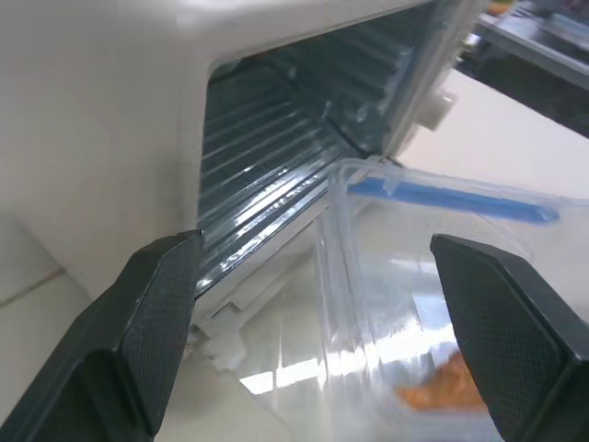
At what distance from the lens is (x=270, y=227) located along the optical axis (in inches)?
9.38

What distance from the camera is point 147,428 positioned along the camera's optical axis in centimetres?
6.6

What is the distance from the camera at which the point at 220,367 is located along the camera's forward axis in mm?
206

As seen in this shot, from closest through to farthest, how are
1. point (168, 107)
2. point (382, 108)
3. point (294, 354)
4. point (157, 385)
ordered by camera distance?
point (157, 385) < point (168, 107) < point (294, 354) < point (382, 108)

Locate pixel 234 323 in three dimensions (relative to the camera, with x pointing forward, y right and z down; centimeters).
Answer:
(20.5, -3.4, 5.7)

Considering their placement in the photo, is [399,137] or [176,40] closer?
[176,40]

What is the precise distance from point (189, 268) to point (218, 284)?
0.358ft

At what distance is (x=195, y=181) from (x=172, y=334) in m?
0.049

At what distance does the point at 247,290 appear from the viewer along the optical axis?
8.20 inches

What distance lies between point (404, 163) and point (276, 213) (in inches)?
5.79

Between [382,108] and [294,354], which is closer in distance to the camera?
[294,354]

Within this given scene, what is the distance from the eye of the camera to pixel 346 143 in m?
0.311

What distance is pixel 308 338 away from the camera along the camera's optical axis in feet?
0.747

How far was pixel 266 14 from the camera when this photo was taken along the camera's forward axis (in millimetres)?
92

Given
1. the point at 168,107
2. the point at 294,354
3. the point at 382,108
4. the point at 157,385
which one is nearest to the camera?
the point at 157,385

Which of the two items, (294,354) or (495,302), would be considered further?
(294,354)

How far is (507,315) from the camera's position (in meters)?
0.068

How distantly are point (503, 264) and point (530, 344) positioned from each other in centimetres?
1.7

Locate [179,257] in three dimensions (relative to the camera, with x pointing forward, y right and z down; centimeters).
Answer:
(8.2, -2.6, 0.8)

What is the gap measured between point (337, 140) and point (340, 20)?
187 millimetres

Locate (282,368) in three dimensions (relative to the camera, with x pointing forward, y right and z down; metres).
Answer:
(0.213, -0.007, 0.086)

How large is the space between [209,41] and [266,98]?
0.245m

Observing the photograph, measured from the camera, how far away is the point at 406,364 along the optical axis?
22.6 cm
